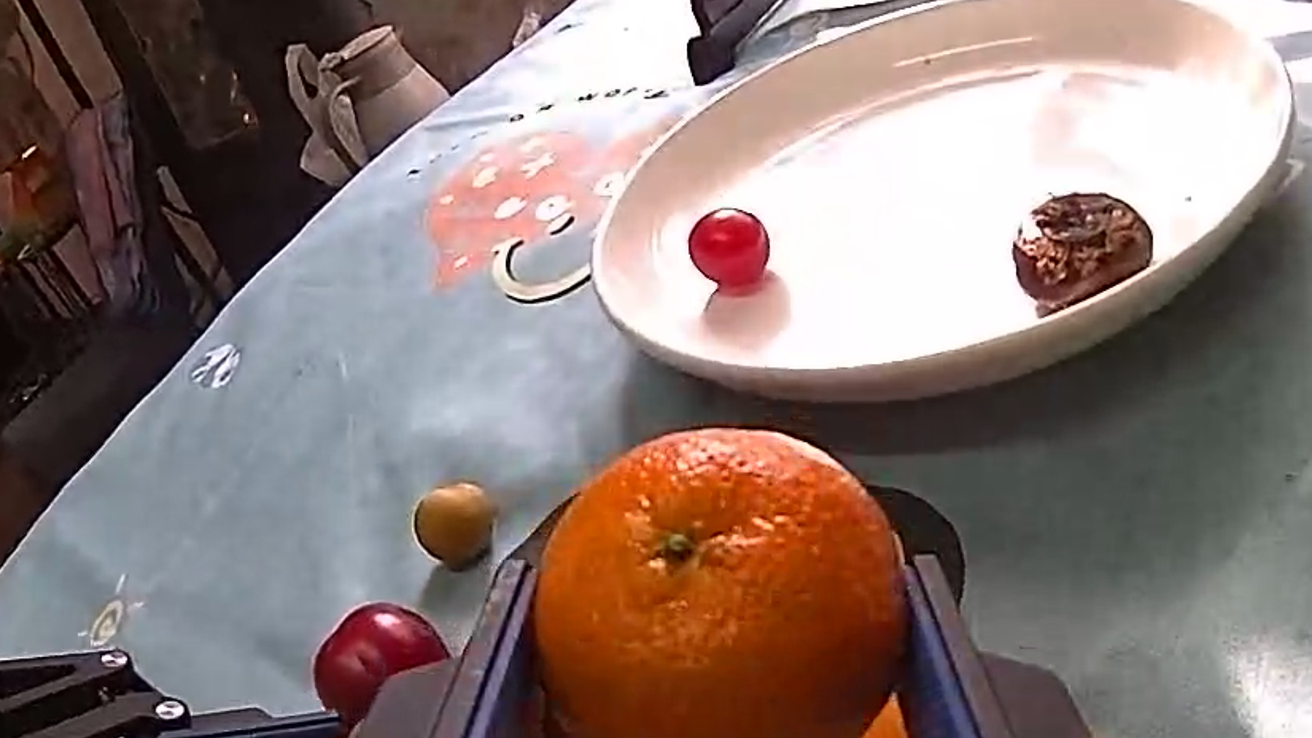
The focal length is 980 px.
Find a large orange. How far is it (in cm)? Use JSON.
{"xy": [718, 581], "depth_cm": 9.9}
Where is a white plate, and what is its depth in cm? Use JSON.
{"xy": [894, 150], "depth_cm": 38.8}
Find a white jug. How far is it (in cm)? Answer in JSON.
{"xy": [355, 93], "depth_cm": 111.3}
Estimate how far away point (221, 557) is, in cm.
36.2
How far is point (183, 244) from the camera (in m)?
1.958
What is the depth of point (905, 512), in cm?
24.7
